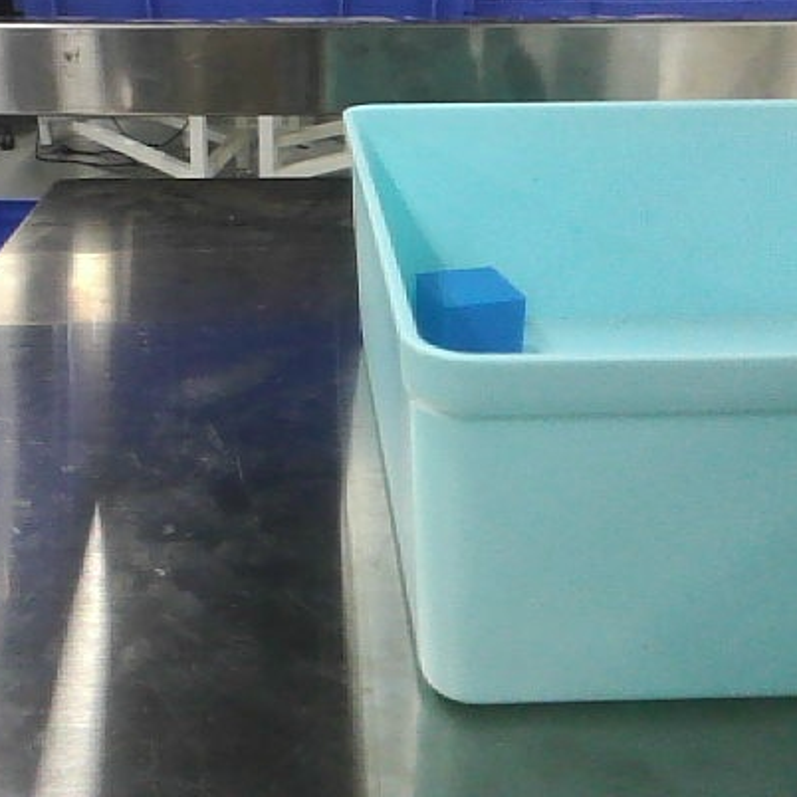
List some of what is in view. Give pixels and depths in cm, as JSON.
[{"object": "white metal frame", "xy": [193, 145], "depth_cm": 288.5}, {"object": "blue foam cube", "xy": [480, 308], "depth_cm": 38.2}]
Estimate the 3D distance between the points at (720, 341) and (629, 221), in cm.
6.8
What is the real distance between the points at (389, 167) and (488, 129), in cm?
4.5
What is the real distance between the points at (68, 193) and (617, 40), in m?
0.375
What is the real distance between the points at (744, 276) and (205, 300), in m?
0.375
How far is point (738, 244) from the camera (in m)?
0.437
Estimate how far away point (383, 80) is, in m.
0.641
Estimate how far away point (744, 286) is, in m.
0.445
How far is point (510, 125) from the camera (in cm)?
41.6
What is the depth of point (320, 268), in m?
0.694
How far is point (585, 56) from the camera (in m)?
0.637
